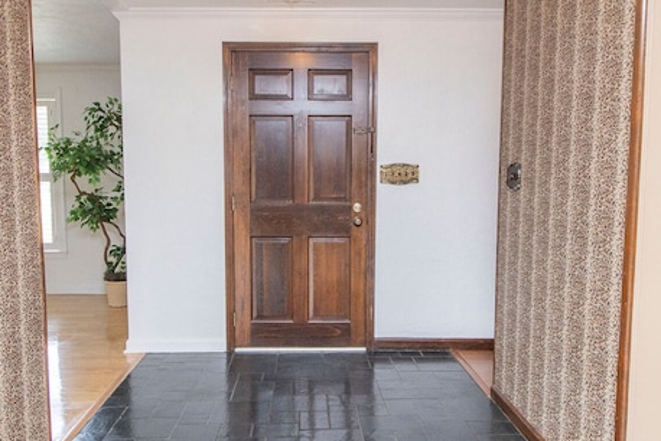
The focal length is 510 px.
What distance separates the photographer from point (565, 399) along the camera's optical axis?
2.06 metres

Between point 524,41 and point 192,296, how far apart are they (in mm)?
2576

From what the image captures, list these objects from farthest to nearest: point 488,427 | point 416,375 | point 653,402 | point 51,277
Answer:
1. point 51,277
2. point 416,375
3. point 488,427
4. point 653,402

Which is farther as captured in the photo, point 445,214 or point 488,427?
point 445,214

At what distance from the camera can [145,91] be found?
11.3 ft

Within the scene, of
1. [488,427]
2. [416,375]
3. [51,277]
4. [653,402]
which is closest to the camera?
[653,402]

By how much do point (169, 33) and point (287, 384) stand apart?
2392mm

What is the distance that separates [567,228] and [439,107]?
1.69 m

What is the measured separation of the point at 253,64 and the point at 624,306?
8.65 ft

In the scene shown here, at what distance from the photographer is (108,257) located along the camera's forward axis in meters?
5.27

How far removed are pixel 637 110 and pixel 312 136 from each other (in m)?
2.18

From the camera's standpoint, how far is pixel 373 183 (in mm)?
3522

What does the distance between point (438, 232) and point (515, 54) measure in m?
1.39

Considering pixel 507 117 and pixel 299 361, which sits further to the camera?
pixel 299 361

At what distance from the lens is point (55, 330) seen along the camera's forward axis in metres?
4.06

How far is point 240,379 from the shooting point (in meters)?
3.09

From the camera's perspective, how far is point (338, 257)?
3.58 meters

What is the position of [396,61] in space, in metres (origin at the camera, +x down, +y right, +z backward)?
(-1.08, 0.44, -3.47)

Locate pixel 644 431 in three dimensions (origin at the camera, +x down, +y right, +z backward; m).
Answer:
(0.65, 0.96, -1.62)

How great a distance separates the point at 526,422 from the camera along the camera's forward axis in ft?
7.97

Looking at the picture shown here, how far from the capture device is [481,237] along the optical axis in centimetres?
362

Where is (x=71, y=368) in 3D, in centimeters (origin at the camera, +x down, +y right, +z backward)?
(95, -166, -326)

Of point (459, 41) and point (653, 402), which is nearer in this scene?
point (653, 402)
